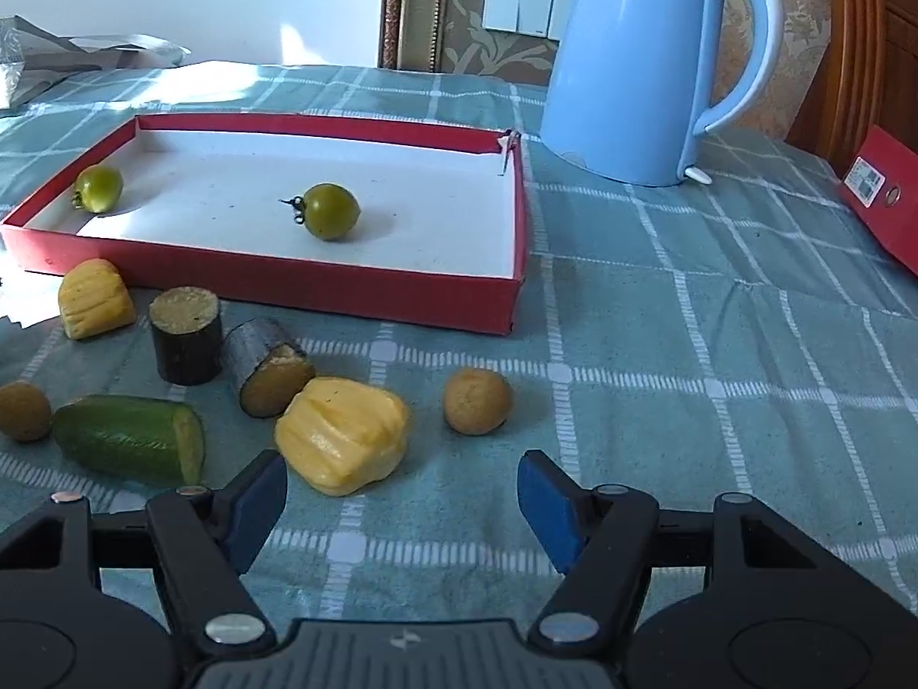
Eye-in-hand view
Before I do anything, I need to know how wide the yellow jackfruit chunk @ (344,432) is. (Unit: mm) I'd put it at 49 millimeters.
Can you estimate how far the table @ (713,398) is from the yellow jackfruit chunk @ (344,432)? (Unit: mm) Roughly 194 millimeters.
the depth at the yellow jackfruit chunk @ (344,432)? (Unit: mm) It's about 213 millimeters away.
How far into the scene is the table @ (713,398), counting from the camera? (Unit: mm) Somewhere near 268 millimeters.
